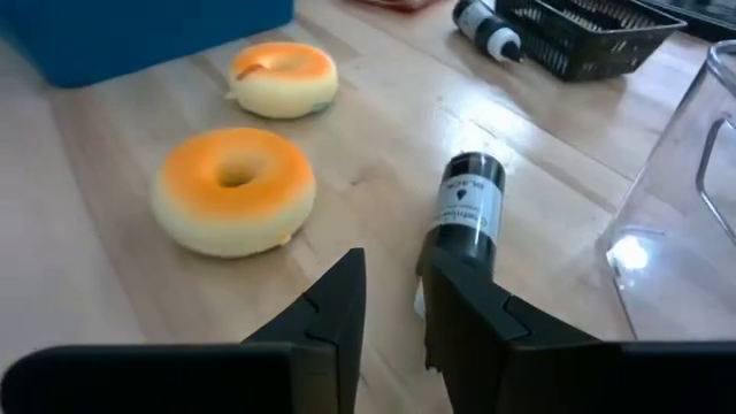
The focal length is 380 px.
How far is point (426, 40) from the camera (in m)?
0.399
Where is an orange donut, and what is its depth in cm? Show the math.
Location: (211, 214)
Endpoints: (152, 192), (314, 192)
Span in pixels = 314 - 152 = 162 px
Real span ≈ 7.8 cm
Distance from the camera = focal length * real span / span in pixels = 380 * 7.8 / 162 = 18.3 cm
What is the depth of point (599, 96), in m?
0.344
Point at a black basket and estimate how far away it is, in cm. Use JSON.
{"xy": [591, 39], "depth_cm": 31.1}
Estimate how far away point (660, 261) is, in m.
0.210
